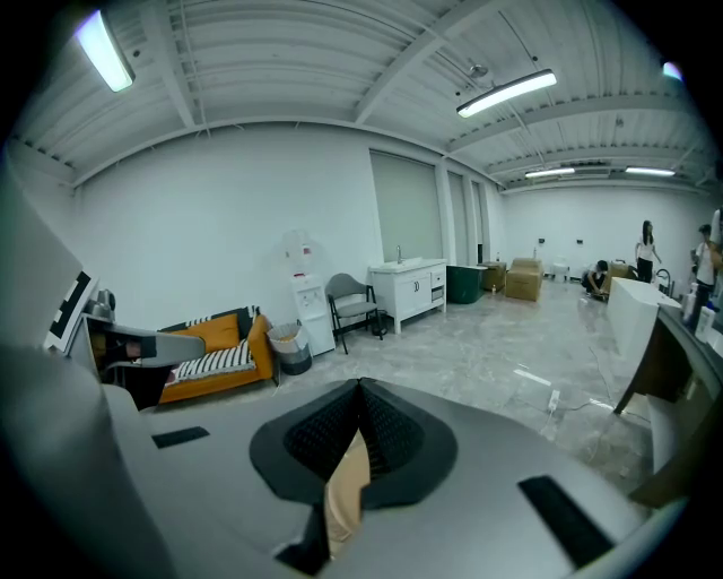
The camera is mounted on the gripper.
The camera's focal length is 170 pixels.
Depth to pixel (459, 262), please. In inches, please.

140.4 in

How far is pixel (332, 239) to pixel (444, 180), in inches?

102.4 in

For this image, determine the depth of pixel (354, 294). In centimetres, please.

214.6 cm

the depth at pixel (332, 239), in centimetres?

193.0 cm

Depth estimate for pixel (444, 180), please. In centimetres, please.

276.9 cm

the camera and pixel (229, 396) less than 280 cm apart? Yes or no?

yes

